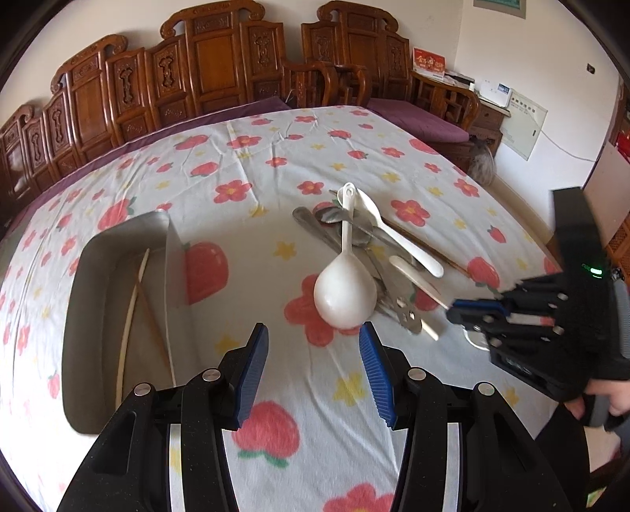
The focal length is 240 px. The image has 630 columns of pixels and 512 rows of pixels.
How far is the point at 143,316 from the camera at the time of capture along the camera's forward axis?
19.0 centimetres

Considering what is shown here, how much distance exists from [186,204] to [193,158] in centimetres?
15.5

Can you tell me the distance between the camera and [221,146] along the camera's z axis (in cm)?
40.5

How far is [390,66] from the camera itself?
101.7 cm

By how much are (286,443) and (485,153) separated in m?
1.834

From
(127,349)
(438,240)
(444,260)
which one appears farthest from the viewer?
(438,240)

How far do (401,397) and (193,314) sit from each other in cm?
19.0

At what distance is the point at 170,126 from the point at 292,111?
0.711 metres

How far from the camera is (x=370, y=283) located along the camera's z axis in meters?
0.197

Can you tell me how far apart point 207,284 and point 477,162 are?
68.85 inches

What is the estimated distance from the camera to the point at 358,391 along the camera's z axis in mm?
165

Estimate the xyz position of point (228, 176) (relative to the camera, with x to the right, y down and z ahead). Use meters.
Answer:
(-0.131, -0.139, 0.333)

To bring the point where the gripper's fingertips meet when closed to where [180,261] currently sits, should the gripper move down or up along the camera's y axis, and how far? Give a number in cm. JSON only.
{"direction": "up", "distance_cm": 4.1}

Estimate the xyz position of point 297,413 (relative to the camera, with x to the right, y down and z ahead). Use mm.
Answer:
(-12, 106, 154)

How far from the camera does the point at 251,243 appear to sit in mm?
251

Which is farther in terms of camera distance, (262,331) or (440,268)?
(440,268)

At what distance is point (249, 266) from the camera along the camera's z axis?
0.233 meters

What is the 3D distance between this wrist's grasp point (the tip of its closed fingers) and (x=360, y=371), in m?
0.073

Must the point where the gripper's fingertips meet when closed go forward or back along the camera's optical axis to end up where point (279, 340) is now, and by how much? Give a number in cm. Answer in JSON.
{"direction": "forward", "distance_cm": 5.8}

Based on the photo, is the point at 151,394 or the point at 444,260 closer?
the point at 151,394

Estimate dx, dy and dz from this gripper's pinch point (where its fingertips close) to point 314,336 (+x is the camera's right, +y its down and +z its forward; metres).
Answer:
(0.000, 0.021, 0.061)

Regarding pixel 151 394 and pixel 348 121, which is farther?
pixel 348 121

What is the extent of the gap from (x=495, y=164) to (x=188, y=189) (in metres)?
1.889

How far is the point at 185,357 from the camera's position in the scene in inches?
5.70

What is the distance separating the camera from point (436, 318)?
8.00 inches

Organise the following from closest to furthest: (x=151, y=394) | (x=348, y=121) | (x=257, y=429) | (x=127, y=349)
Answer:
(x=151, y=394)
(x=257, y=429)
(x=127, y=349)
(x=348, y=121)

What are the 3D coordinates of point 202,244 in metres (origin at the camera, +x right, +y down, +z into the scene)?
(-0.124, -0.026, 0.248)
